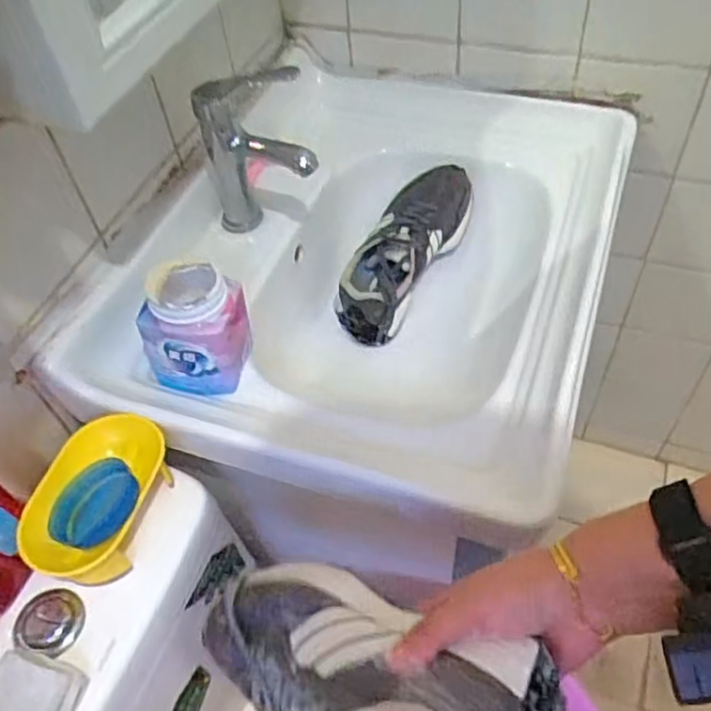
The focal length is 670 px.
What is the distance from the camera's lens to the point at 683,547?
1.153 feet

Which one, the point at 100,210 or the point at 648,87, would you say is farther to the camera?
the point at 648,87

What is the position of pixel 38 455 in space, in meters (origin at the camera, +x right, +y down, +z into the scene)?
(-0.324, 0.103, 0.683)

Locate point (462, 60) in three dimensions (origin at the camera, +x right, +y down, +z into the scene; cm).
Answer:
(15.0, -41.3, 93.9)

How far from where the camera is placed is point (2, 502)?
0.549 metres

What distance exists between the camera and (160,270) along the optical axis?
24.92 inches

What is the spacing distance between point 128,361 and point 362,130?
52.7 cm

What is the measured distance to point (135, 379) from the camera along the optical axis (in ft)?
2.244

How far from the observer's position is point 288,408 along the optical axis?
2.173ft

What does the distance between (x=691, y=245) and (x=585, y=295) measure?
1.564 feet

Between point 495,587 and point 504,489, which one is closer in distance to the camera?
point 495,587

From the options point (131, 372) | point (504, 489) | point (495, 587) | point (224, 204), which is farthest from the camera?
point (224, 204)

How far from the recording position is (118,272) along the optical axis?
2.347 feet

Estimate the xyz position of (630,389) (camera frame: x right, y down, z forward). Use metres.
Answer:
(0.555, 0.068, 1.342)

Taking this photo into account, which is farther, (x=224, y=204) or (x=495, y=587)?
(x=224, y=204)

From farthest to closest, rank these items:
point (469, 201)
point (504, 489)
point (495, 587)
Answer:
point (469, 201) → point (504, 489) → point (495, 587)

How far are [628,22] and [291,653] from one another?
774 millimetres

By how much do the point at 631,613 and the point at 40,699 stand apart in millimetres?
433

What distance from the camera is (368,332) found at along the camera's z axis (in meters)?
0.887

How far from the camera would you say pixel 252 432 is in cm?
61.7

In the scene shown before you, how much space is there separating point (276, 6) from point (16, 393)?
73.7 centimetres

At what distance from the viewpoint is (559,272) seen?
2.365ft

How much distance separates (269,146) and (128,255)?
19.6 cm
